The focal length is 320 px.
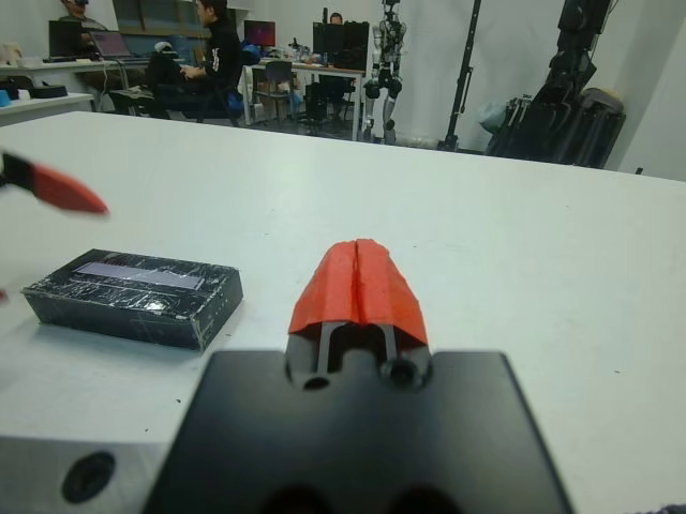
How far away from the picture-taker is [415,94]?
3.201 m

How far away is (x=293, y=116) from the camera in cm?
323.4

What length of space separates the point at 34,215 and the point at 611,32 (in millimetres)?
3914

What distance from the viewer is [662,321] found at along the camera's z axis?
24.4 cm

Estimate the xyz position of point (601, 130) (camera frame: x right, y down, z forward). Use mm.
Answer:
(2066, -1225, 2626)

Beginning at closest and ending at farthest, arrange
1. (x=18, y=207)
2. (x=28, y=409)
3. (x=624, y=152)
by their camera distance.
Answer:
(x=28, y=409)
(x=18, y=207)
(x=624, y=152)

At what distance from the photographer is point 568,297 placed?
0.261 meters

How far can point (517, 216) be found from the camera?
1.271ft

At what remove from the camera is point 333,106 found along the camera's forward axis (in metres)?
3.327

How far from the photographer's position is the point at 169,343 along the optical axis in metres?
0.190

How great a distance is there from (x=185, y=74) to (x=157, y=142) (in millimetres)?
2063

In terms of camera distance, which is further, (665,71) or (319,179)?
(665,71)

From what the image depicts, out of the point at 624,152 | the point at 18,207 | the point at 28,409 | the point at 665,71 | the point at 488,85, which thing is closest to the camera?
the point at 28,409

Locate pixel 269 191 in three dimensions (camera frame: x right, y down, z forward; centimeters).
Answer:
(-10.5, -10.8, 40.2)

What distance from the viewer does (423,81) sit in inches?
123.19

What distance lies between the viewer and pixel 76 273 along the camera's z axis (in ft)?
0.675

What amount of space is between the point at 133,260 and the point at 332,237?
16.5cm

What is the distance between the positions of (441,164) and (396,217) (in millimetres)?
243

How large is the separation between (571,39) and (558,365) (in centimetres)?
180.8

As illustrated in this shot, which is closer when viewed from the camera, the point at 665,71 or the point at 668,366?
the point at 668,366

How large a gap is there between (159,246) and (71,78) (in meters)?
3.109

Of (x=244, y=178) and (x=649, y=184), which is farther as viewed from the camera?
(x=649, y=184)

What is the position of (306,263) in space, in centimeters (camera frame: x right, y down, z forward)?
(-4.1, -1.1, 27.5)
